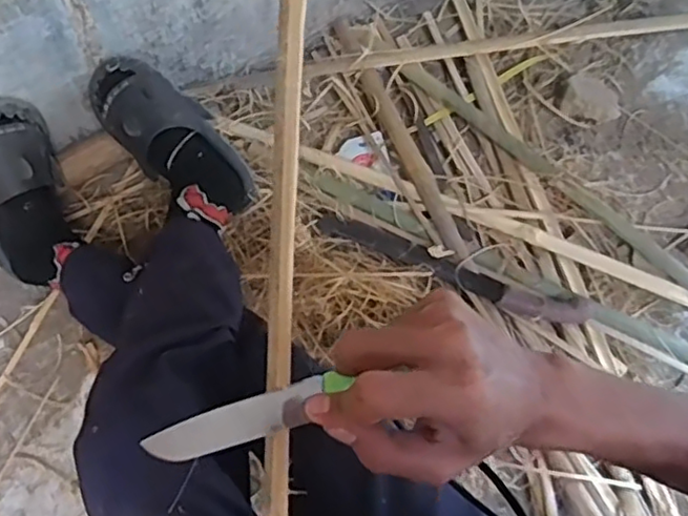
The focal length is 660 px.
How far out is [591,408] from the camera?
15.41 inches

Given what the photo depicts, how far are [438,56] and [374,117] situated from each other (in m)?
0.178

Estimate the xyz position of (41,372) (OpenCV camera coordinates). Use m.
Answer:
(-0.456, 0.171, 0.963)

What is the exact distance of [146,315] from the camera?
2.249 ft

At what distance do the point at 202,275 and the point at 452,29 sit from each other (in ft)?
2.516

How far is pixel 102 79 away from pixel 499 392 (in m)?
0.798

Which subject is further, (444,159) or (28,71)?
(444,159)

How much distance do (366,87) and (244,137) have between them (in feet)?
0.772

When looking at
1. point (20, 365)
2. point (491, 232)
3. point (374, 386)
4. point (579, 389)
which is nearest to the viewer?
point (374, 386)

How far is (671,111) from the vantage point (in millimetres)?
1239

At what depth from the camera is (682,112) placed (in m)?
1.241

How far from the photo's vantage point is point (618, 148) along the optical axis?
1.199 metres

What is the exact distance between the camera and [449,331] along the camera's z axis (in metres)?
0.339

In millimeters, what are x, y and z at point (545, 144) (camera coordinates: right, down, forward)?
(351, -202, 1176)

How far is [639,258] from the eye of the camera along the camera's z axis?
1.095 m

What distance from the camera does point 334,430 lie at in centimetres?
33.5

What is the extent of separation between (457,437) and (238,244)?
0.721m

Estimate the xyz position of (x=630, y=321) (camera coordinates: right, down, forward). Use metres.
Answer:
(0.434, 0.093, 1.052)

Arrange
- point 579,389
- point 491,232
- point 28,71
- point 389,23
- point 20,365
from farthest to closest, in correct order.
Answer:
point 389,23
point 491,232
point 20,365
point 28,71
point 579,389

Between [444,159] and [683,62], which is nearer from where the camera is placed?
[444,159]

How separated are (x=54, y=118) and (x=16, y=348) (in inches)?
14.19

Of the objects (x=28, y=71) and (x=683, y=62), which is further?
(x=683, y=62)

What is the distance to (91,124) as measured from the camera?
3.455 ft
